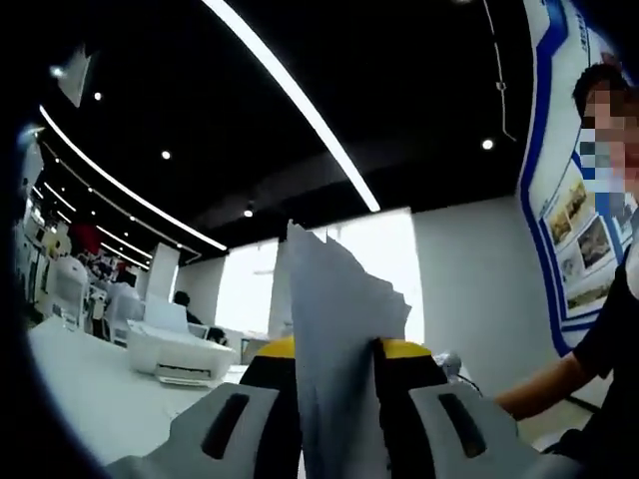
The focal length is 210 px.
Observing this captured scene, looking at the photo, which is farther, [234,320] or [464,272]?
[234,320]

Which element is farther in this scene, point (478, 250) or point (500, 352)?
point (478, 250)

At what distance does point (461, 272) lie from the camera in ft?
7.117

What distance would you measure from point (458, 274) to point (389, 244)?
1.010 metres

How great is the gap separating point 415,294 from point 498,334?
45.27 inches

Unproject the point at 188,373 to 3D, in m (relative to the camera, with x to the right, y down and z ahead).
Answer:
(-0.521, 0.464, 0.483)

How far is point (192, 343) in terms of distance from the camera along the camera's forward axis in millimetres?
535

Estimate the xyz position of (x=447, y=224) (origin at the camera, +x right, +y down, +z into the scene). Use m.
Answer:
(1.453, -0.217, 2.516)

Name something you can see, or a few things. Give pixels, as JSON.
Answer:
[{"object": "white tabletop", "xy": [90, 389]}]

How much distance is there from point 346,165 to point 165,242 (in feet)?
17.005

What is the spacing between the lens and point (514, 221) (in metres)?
2.025

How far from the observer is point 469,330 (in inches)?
72.00

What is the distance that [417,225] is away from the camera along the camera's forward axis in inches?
107.31

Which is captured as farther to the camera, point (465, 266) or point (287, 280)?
point (287, 280)

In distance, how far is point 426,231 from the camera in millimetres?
2625

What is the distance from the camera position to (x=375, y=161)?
2454 mm

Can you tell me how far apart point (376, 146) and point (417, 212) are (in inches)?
43.69

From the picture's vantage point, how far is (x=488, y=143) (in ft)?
5.281
